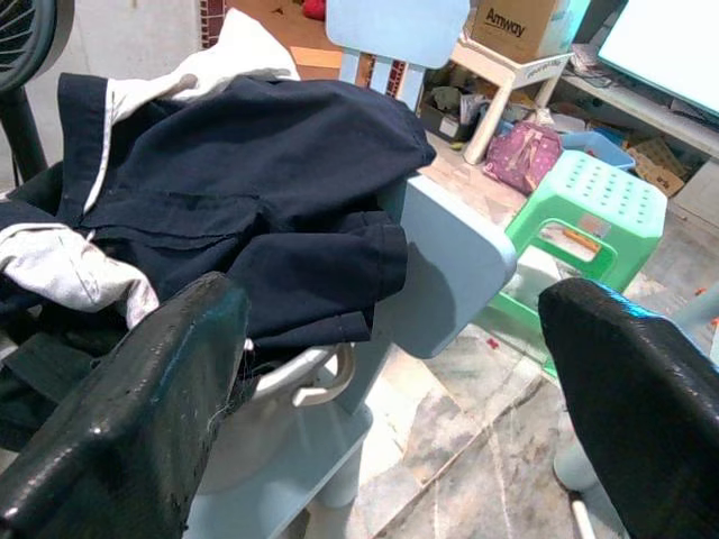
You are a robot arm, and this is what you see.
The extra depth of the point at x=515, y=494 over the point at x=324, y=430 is 27 cm.
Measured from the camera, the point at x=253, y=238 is 36 cm away.
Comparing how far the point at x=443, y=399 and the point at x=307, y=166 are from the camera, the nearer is the point at x=307, y=166.
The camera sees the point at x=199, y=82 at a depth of 43 cm.
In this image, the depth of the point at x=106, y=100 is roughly 40 cm.
